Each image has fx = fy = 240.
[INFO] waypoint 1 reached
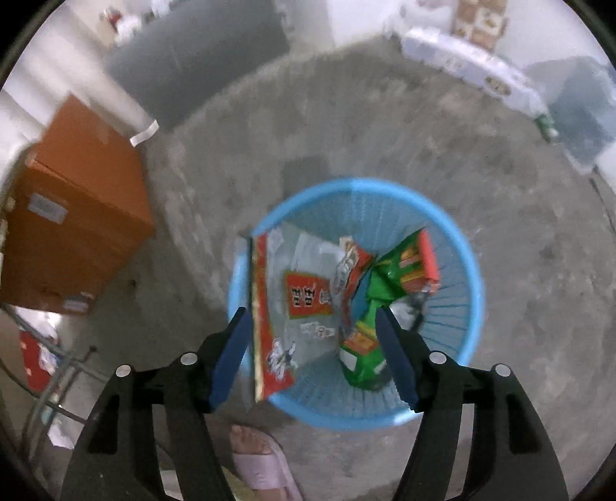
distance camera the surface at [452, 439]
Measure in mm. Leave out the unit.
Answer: 38
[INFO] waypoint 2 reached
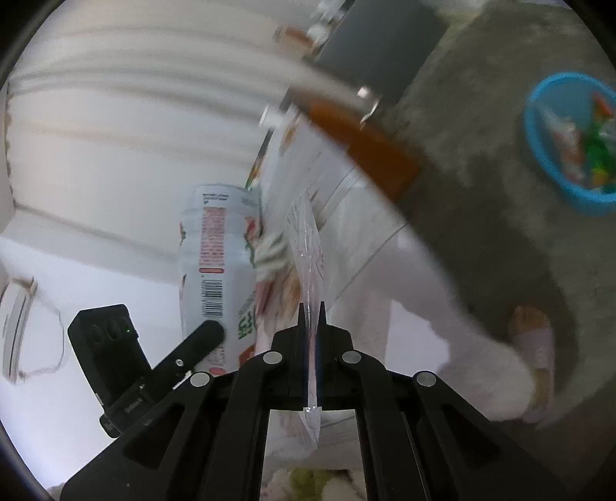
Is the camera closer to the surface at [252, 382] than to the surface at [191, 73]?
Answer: yes
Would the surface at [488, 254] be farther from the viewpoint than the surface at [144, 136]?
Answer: no
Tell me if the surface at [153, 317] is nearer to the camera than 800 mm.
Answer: no
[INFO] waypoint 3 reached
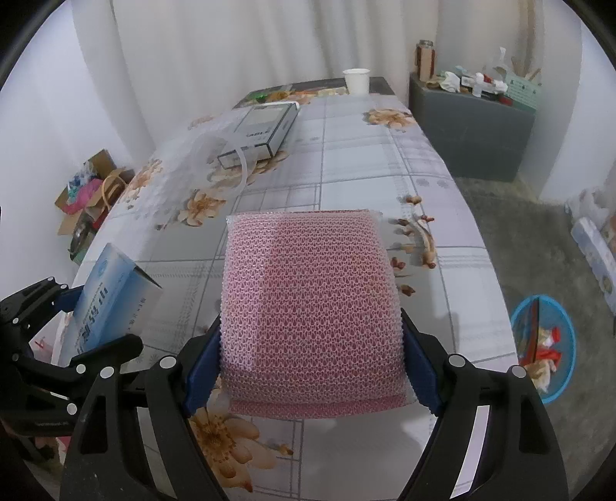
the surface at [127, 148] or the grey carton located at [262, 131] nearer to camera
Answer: grey carton located at [262, 131]
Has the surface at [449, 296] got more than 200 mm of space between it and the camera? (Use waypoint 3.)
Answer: no
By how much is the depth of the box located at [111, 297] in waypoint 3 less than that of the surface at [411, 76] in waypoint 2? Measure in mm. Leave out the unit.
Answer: 635
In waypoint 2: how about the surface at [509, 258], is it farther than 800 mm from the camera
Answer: no
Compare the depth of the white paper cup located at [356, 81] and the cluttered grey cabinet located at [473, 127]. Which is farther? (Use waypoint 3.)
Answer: cluttered grey cabinet
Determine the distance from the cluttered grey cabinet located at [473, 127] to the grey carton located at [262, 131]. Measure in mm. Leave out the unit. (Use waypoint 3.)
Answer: 855
